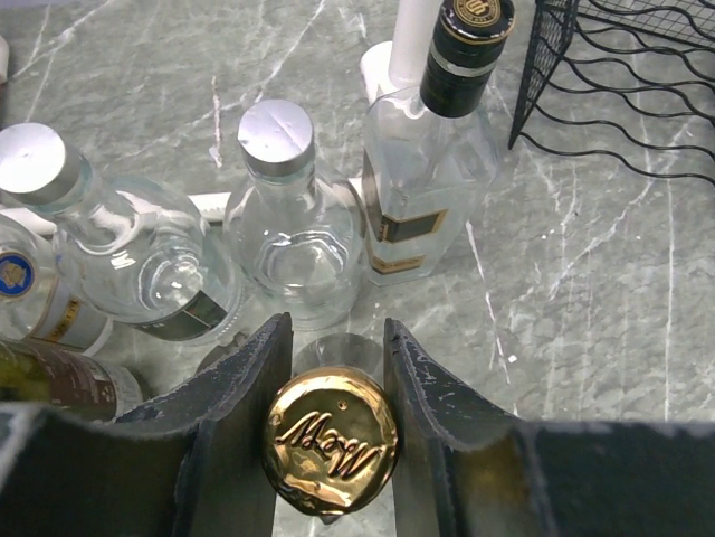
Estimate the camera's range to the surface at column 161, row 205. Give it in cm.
Looks like 28.4 cm.
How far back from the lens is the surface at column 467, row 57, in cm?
Approximately 19.0 cm.
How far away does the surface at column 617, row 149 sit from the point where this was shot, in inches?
I'd say 19.3 in.
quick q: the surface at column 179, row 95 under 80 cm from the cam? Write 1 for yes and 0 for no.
1
